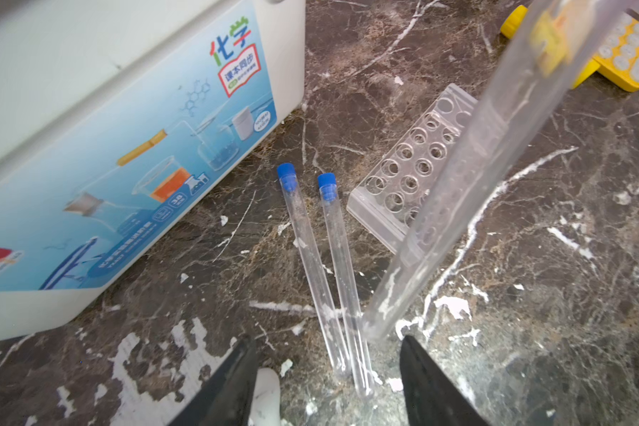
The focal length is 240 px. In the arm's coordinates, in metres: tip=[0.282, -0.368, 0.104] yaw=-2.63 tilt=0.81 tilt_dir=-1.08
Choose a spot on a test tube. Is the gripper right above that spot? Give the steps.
Test tube: pixel (327, 317)
Going straight down, the gripper lands at: (323, 327)
Offset right in the picture ≈ 0.004 m
Offset up in the picture ≈ 0.007 m
Picture right, in the arm's axes = (cos(yaw), sin(yaw)) = (cos(-2.63), sin(-2.63)) = (-0.872, -0.490)
Picture up, in the arm's axes = (-sin(yaw), cos(yaw)) = (0.490, -0.872)
Move = offset right * picture right + offset up * picture up = 0.004 * (-0.872, -0.490) + 0.007 * (0.490, -0.872) = (0.000, -0.008) m
Goal = tip + move = (0.282, -0.368) + (0.000, -0.008) = (0.282, -0.376) m
Length of the move = sqrt(0.000^2 + (-0.008)^2) = 0.008 m
Lined up (within 0.02 m)? 0.008 < 0.02, so yes
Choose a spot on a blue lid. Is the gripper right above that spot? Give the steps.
Blue lid: pixel (325, 179)
Going straight down, the gripper lands at: (323, 327)
Offset right in the picture ≈ 0.003 m
Offset up in the picture ≈ 0.109 m
Picture right, in the arm's axes = (cos(yaw), sin(yaw)) = (cos(-2.63), sin(-2.63)) = (-0.872, -0.490)
Picture up, in the arm's axes = (-sin(yaw), cos(yaw)) = (0.490, -0.872)
Move = offset right * picture right + offset up * picture up = 0.003 * (-0.872, -0.490) + 0.109 * (0.490, -0.872) = (0.051, -0.097) m
Goal = tip + move = (0.282, -0.368) + (0.051, -0.097) = (0.333, -0.465) m
Length of the move = sqrt(0.051^2 + (-0.097)^2) = 0.110 m
Lined up (within 0.02 m)? 0.110 >= 0.02, so no
